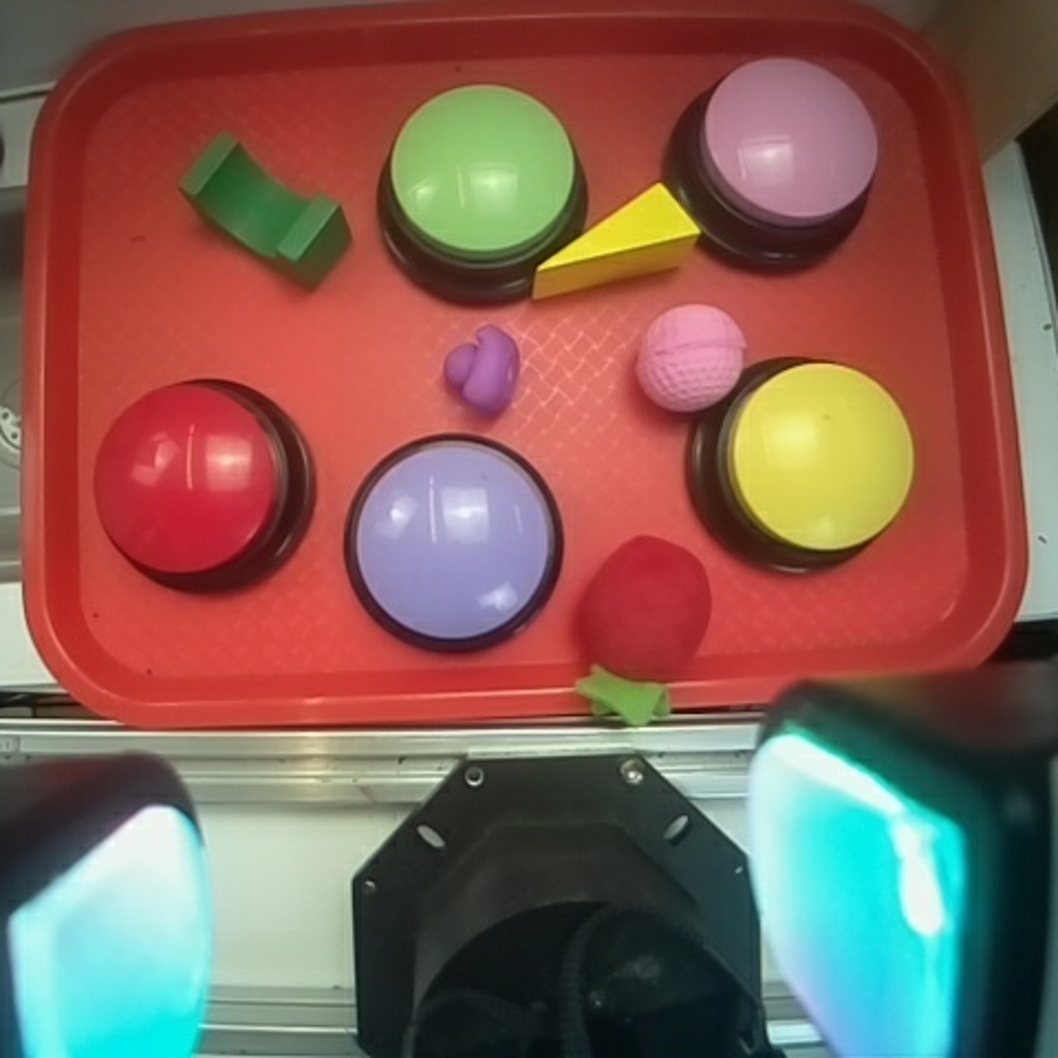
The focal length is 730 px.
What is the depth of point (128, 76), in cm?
30.4
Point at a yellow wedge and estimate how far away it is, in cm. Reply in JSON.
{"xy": [620, 245], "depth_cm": 27.6}
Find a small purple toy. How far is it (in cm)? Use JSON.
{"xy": [481, 366], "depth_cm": 27.5}
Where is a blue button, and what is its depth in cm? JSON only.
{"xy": [450, 536], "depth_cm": 26.5}
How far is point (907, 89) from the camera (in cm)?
31.2
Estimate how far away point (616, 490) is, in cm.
29.8
